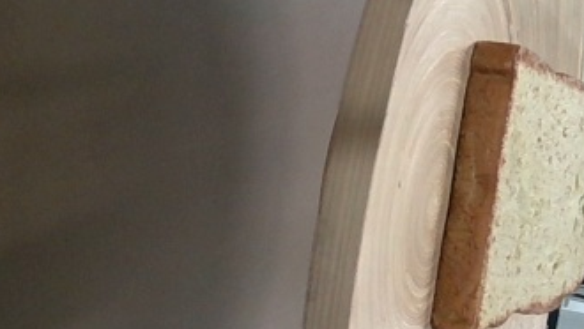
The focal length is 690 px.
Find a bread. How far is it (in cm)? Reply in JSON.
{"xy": [533, 138], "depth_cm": 26.7}
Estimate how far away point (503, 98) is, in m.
0.241
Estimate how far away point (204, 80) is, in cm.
29.8
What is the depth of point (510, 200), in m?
0.257
